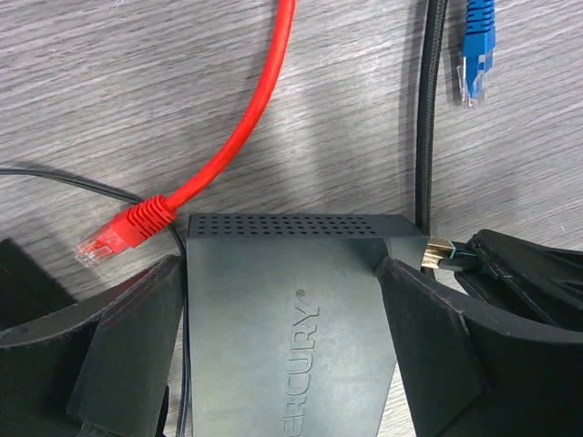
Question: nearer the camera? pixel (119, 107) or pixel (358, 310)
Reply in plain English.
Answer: Of pixel (119, 107) and pixel (358, 310), the lower depth value goes to pixel (119, 107).

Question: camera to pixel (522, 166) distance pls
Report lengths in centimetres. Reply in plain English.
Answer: Pixel (522, 166) lies at roughly 17 cm from the camera.

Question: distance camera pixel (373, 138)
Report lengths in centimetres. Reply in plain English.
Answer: From where the picture was taken, pixel (373, 138) is about 15 cm away.

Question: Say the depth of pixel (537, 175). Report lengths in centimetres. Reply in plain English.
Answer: Along the camera's viewing axis, pixel (537, 175) is 18 cm out.

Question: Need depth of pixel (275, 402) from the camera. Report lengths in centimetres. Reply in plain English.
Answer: Along the camera's viewing axis, pixel (275, 402) is 17 cm out.

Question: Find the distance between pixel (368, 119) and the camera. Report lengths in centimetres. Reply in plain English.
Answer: Looking through the camera, pixel (368, 119) is about 15 cm away.

